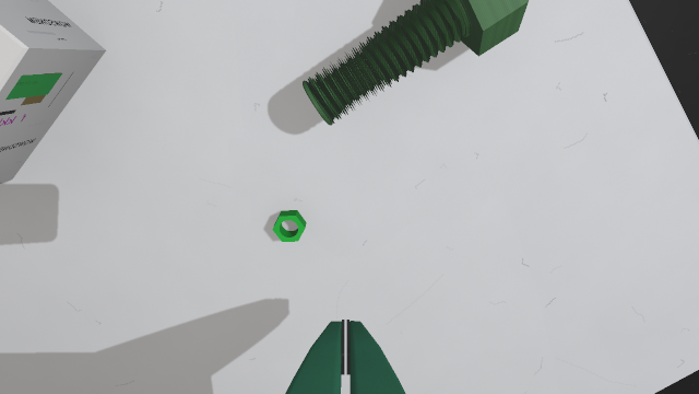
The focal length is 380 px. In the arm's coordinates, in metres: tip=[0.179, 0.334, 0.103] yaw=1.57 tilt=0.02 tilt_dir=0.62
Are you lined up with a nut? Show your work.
Nut: at (286, 233)
Spot straight below the gripper: (344, 273)
Offset right in the picture ≈ -0.028 m
Offset up in the picture ≈ 0.023 m
Picture right, in the arm's axes = (cos(yaw), sin(yaw)) = (cos(1.57), sin(1.57)) = (0.001, 1.000)
Picture up, in the arm's axes = (-sin(yaw), cos(yaw)) = (-1.000, 0.001)
Move = offset right × picture right + offset up × picture up = -0.028 × (0.001, 1.000) + 0.023 × (-1.000, 0.001) = (-0.023, -0.028) m
Goal = tip + move = (0.179, 0.334) + (-0.023, -0.028) = (0.156, 0.306) m
Length of the move = √((-0.023)² + (-0.028)²) = 0.036 m
Lined up (within 0.02 m)? 0.036 ≥ 0.02, so no
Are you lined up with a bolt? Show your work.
Bolt: at (412, 47)
Spot straight below the gripper: (344, 273)
Offset right in the picture ≈ 0.023 m
Offset up in the picture ≈ 0.103 m
Picture right, in the arm's axes = (cos(yaw), sin(yaw)) = (cos(1.57), sin(1.57)) = (0.001, 1.000)
Picture up, in the arm's axes = (-sin(yaw), cos(yaw)) = (-1.000, 0.001)
Move = offset right × picture right + offset up × picture up = 0.023 × (0.001, 1.000) + 0.103 × (-1.000, 0.001) = (-0.103, 0.023) m
Goal = tip + move = (0.179, 0.334) + (-0.103, 0.023) = (0.076, 0.357) m
Length of the move = √((-0.103)² + 0.023²) = 0.106 m
Lined up (within 0.02 m)? 0.106 ≥ 0.02, so no
